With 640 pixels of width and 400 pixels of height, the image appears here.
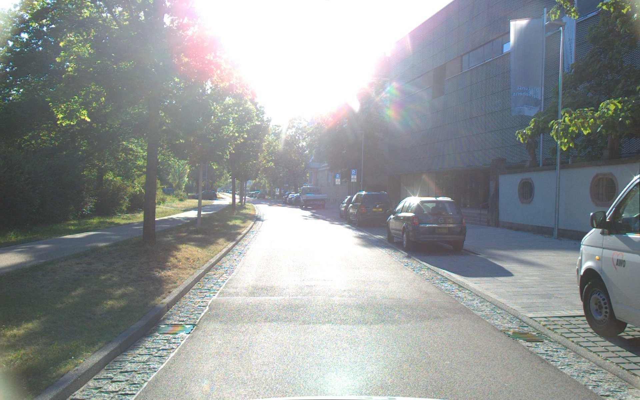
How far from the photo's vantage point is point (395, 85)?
51.3 m

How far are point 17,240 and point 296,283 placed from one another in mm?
8587

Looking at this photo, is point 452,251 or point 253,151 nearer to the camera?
point 452,251

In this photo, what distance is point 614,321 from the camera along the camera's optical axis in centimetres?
634

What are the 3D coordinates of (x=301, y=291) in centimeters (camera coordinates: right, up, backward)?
(-38, -145, -869)

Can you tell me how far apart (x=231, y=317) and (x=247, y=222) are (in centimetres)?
1828

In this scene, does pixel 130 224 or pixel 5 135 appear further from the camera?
pixel 5 135

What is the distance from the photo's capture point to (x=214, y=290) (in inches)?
348

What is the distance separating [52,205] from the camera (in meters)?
18.1

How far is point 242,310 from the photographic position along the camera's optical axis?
290 inches

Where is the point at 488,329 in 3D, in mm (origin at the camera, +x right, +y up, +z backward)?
(2003, -1549, -6587)

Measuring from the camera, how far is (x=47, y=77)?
2356cm

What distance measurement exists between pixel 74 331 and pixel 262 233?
48.3ft

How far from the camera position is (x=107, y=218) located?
23.5m

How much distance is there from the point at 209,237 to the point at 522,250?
9.34 meters

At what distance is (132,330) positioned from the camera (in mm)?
5996

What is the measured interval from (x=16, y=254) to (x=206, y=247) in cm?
445

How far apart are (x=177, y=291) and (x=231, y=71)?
6504 mm

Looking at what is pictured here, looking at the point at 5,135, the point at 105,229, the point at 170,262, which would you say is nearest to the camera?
the point at 170,262

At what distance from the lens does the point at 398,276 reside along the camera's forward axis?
34.7 ft

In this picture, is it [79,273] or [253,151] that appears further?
[253,151]

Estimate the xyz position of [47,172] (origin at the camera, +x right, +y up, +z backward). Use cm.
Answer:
(-886, 75, -1715)

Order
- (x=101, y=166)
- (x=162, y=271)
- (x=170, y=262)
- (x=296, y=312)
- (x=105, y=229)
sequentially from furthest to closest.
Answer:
(x=101, y=166) → (x=105, y=229) → (x=170, y=262) → (x=162, y=271) → (x=296, y=312)
